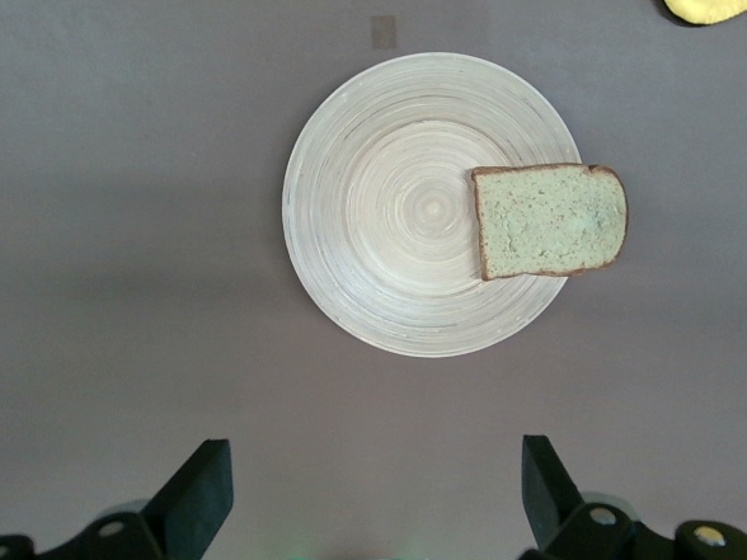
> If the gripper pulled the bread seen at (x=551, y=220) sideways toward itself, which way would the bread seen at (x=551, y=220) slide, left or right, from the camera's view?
left
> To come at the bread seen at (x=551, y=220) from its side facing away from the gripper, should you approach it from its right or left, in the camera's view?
right
